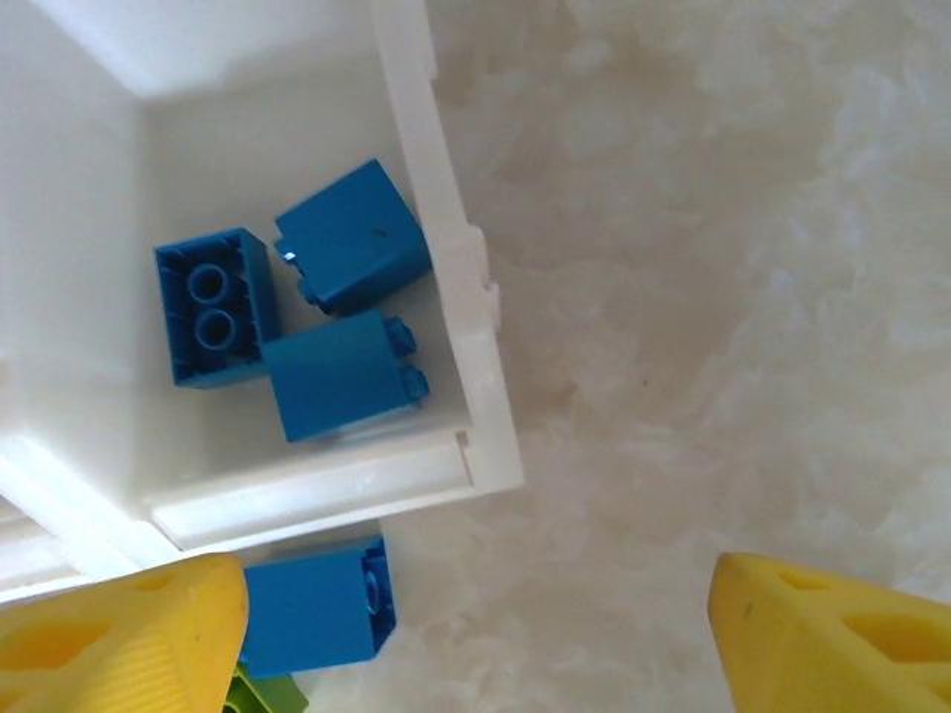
In the pointing direction, the distance still to close between the jaws and the white bin @ [164, 119] is 17.5 cm.
For the TCP to aim directly at the blue brick @ [354, 244], the required in-plane correction is 3.8 cm left and 2.6 cm up.
Aiming the tool tip at the white bin @ [164, 119] without moving forward requires 12.1 cm left and 6.0 cm up.
The blue brick @ [354, 244] lies at roughly 18.2 cm from the camera.
